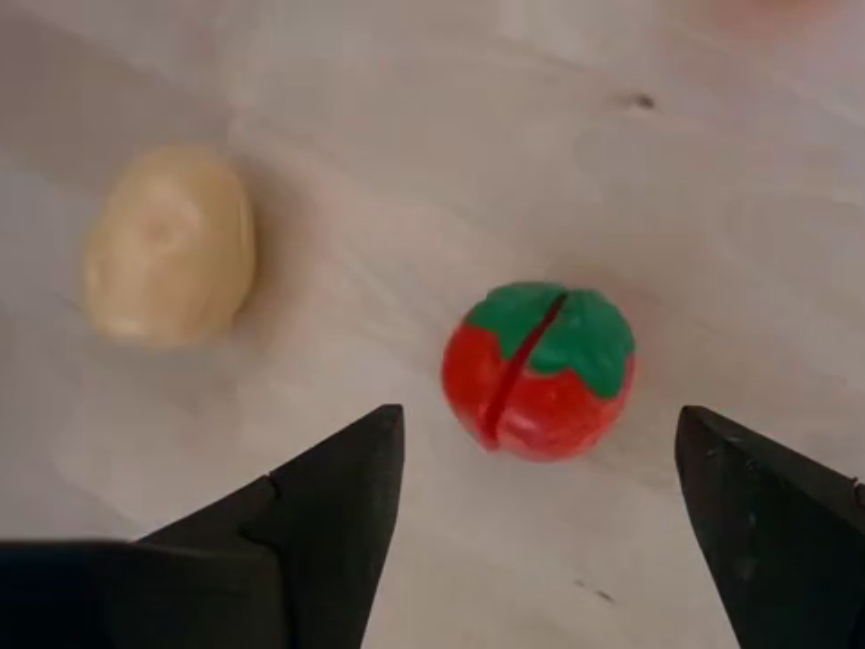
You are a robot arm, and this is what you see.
(1) Is the tan potato positioned left of the gripper?
Solution: yes
(2) If the robot picked up the red toy tomato at (x=539, y=368), which horizontal direction would it need to carry it to reach the tan potato?
Solution: left
(3) The direction from the red toy tomato at (x=539, y=368) to the tan potato in the image: down or up?
Solution: up
(4) Would a 0.67 cm forward shift leave the gripper's fingertips short of the red toy tomato at (x=539, y=368)?
Solution: yes
